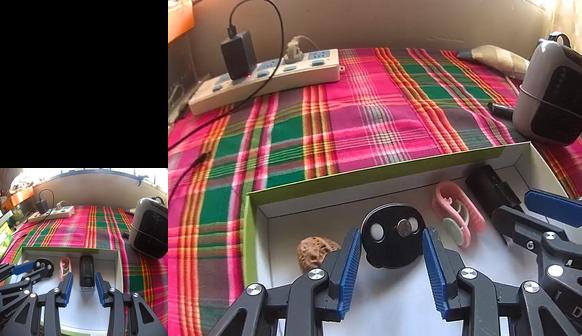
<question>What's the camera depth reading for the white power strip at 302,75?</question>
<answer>26.2 cm</answer>
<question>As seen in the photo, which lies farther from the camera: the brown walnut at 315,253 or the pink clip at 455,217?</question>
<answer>the pink clip</answer>
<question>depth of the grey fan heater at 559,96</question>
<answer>16.2 cm</answer>
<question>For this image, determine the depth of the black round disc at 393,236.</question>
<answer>12.2 cm</answer>
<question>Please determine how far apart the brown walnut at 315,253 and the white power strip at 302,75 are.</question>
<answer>24.2 cm</answer>
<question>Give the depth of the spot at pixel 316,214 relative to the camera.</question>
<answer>15.3 cm</answer>
